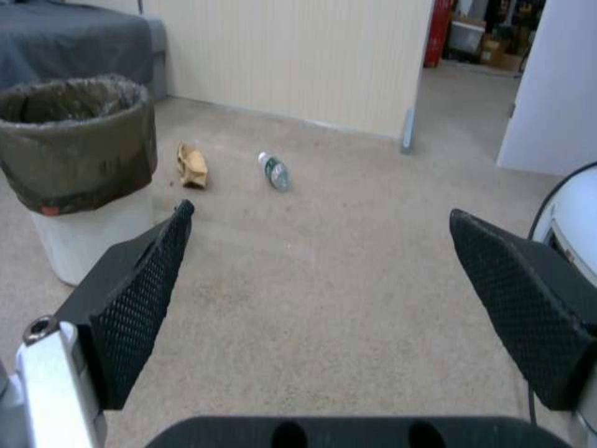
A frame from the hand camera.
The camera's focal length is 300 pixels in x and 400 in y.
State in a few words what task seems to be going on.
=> Picking up litter
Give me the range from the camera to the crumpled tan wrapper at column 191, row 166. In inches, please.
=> 36.8 inches
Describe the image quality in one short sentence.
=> The photo is evenly lit but slightly soft and grainy.
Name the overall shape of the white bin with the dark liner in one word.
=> Cylindrical
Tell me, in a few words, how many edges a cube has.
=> Twelve edges
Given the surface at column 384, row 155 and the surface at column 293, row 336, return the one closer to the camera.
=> the surface at column 293, row 336
